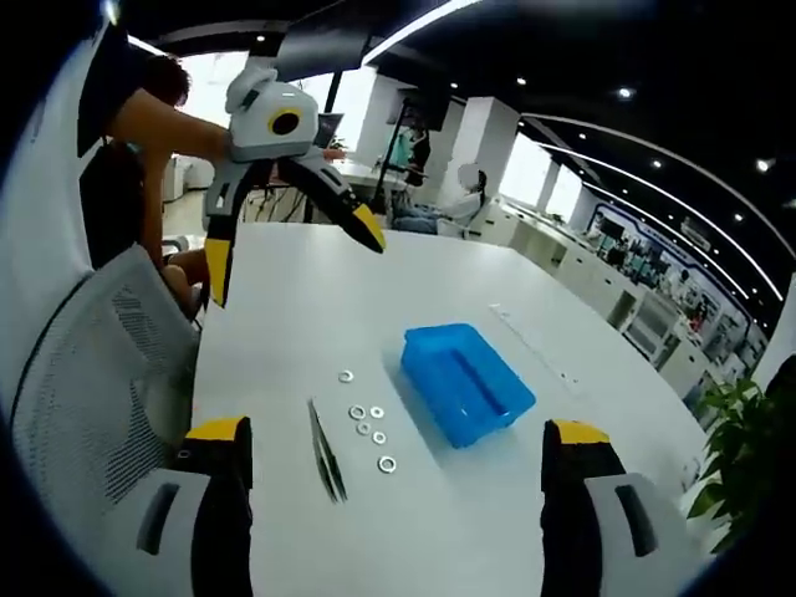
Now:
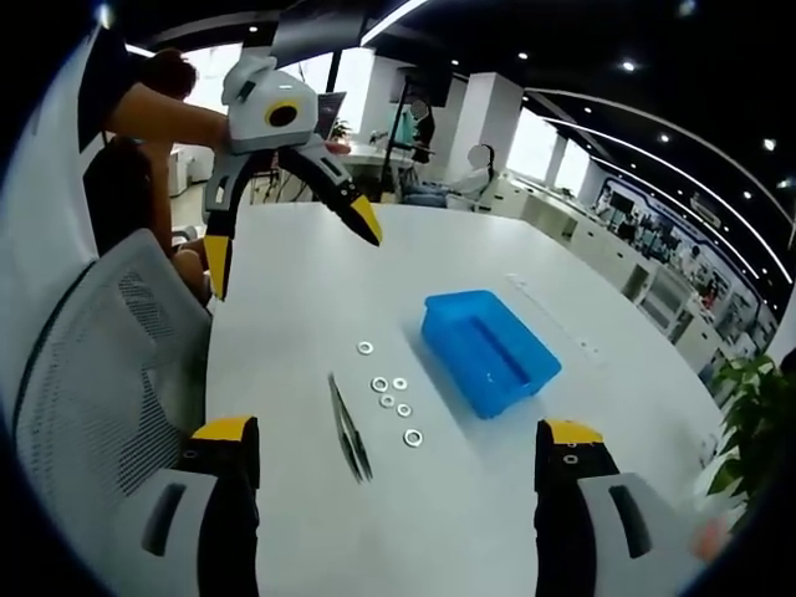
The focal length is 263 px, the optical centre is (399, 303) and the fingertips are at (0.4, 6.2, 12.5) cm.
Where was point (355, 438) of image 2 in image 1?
[332, 462]
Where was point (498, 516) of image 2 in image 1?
[468, 540]
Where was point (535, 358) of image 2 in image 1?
[511, 391]
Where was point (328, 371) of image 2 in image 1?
[309, 397]
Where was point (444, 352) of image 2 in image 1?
[422, 383]
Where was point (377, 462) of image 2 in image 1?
[352, 485]
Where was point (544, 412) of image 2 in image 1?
[517, 442]
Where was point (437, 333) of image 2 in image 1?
[415, 365]
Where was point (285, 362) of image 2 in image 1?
[268, 386]
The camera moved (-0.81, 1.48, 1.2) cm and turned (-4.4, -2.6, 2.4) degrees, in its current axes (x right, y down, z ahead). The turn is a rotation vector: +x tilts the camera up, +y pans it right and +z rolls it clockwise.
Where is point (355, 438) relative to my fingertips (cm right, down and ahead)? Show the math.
Match in image 1: (332, 462)
Lens distortion: too large to triangulate
Estimated depth ≈ 22.2 cm
Right of the camera ≈ -4.1 cm
Down from the camera ≈ 12.7 cm
Offset = (right, down, depth) - fingertips = (-4.1, 12.7, 22.2) - (0.4, 6.2, 12.5) = (-4.5, 6.5, 9.7) cm
Between the fingers? no
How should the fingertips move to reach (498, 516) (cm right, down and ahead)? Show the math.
Match in image 1: (468, 540)
Lens distortion: too large to triangulate
Estimated depth ≈ 17.2 cm
Right of the camera ≈ 9.2 cm
Down from the camera ≈ 19.8 cm
Offset = (right, down, depth) - fingertips = (9.2, 19.8, 17.2) - (0.4, 6.2, 12.5) = (8.8, 13.6, 4.7) cm
Between the fingers? no
